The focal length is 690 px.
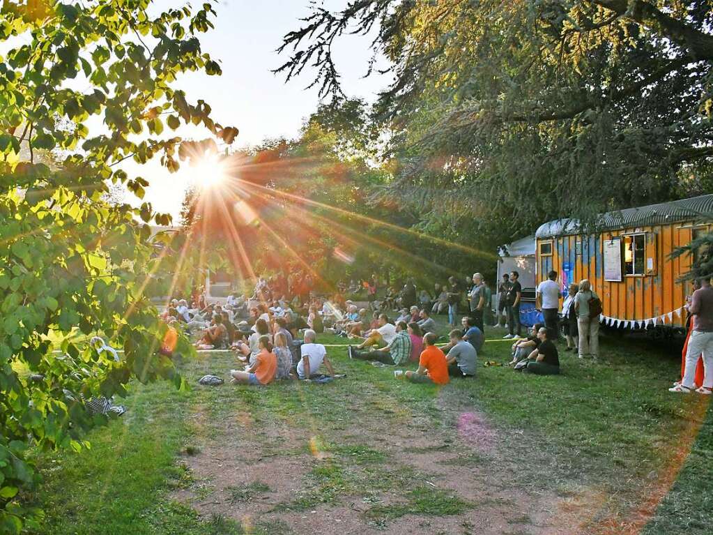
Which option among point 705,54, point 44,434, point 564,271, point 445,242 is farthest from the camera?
point 445,242

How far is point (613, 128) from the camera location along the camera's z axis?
29.3ft

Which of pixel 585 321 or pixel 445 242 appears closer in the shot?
pixel 585 321

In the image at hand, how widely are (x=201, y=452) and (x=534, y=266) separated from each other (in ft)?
62.0

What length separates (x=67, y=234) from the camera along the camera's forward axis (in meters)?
3.22

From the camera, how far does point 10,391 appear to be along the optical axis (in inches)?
128

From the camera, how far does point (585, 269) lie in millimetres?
16484

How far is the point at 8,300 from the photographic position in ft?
8.87

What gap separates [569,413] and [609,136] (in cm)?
361

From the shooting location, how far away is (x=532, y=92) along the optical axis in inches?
368

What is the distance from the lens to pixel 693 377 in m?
10.2

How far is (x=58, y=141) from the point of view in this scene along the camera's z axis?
331cm

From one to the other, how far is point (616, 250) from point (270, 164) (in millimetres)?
21995

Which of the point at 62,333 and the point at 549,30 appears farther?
the point at 549,30

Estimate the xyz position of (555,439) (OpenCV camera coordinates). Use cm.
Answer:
(216, 187, 744)

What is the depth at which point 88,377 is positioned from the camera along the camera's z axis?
399 centimetres

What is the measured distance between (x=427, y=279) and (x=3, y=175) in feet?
92.8

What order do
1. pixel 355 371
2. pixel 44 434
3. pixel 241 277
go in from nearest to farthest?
pixel 44 434 < pixel 355 371 < pixel 241 277

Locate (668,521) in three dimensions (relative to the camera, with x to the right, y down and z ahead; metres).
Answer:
(2.28, 1.85, 5.00)

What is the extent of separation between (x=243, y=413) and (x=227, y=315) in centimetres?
920

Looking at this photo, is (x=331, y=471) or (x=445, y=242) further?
(x=445, y=242)

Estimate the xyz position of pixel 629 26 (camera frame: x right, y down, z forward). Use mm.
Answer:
(3581, -3160, 9016)

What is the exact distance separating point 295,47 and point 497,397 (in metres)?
5.58
